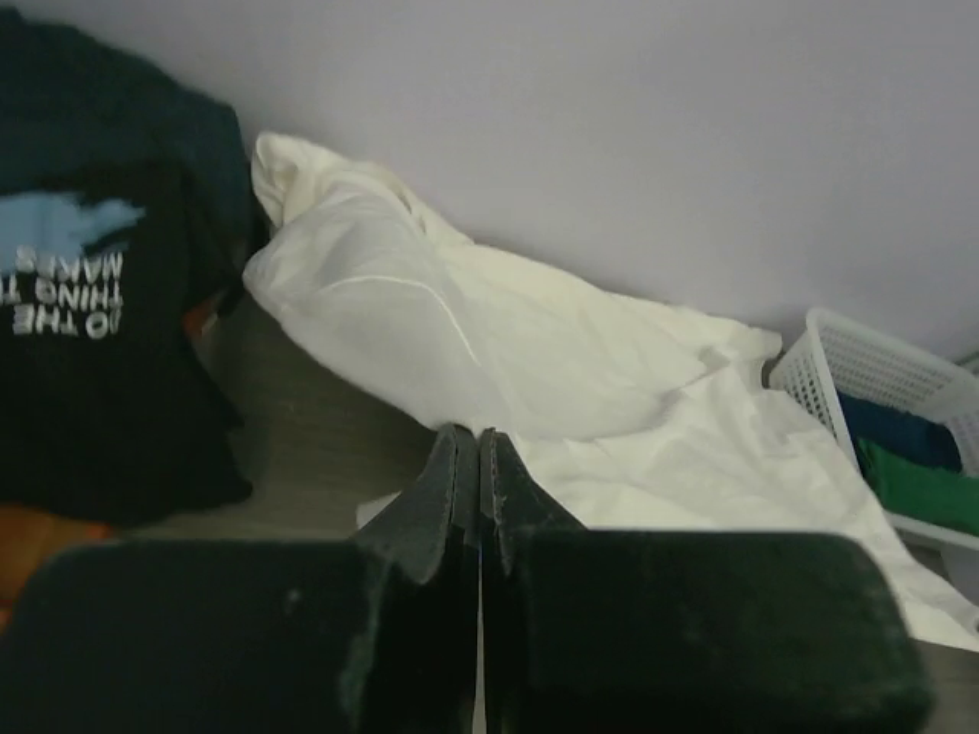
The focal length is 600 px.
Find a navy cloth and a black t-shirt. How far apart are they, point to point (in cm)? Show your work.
Navy cloth: at (923, 442), depth ≈ 75.2 cm
Black t-shirt: at (113, 416), depth ≈ 33.3 cm
Offset across the image ≈ 76.1 cm
Depth offset = 75.2 - 33.3 = 41.9 cm
Total distance = √(offset across the image² + depth offset²) = √(76.1² + 41.9²) = 86.9 cm
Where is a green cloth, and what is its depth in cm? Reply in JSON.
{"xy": [929, 496], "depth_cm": 62.6}
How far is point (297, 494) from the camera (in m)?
0.442
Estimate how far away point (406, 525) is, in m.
0.086
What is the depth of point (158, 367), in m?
0.350
